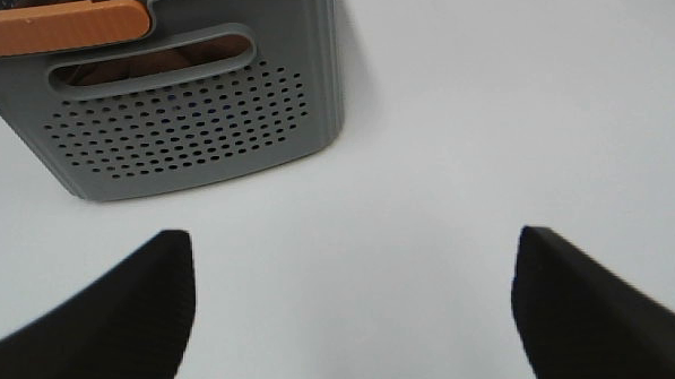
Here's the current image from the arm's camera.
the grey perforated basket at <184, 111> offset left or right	Left 11 centimetres
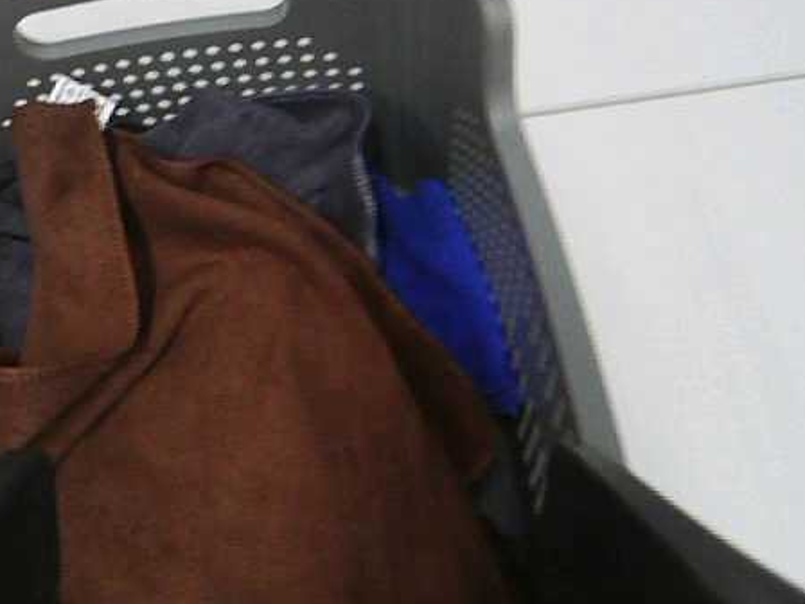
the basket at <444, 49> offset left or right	Right 6 centimetres
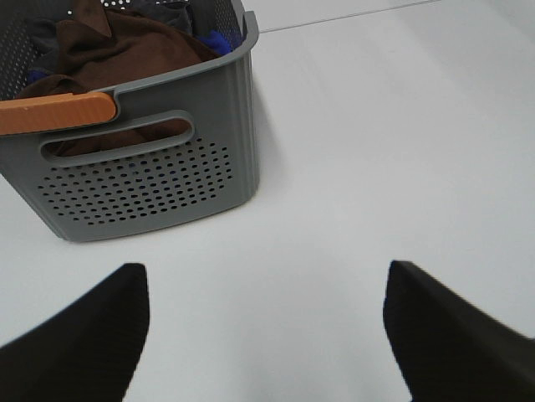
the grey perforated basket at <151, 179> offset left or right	Left 10 centimetres
